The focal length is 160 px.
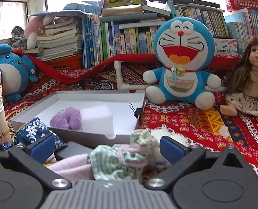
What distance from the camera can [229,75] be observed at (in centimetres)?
51.0

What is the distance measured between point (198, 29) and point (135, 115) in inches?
10.33

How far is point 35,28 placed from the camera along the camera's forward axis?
57.1 centimetres

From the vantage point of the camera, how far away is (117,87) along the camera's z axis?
0.62m

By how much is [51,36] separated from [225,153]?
0.68m

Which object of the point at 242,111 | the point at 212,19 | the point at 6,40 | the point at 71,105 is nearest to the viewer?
the point at 242,111

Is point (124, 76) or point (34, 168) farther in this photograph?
point (124, 76)

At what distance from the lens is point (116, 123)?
1.220 ft

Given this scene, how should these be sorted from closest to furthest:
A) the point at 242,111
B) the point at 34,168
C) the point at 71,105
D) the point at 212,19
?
the point at 34,168 → the point at 242,111 → the point at 71,105 → the point at 212,19

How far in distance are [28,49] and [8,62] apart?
10.2cm

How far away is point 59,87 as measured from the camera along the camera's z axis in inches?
24.53

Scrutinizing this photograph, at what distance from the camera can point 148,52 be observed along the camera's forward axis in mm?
608

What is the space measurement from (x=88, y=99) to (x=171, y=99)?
252 mm

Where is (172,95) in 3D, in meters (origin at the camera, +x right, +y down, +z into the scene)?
(0.123, -0.024, 0.454)

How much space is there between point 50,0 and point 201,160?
1.05 m

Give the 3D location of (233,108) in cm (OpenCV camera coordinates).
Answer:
(26.2, 1.3, 35.1)

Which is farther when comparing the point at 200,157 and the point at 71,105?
the point at 71,105

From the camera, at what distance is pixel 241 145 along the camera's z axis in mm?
255

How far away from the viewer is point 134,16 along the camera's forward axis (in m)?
0.55

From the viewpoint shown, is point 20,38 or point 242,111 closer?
point 242,111

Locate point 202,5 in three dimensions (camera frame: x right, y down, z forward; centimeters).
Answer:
(31.1, -38.9, 52.6)

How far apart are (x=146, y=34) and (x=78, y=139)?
46.8 cm

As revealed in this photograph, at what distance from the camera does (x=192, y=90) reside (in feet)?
1.37
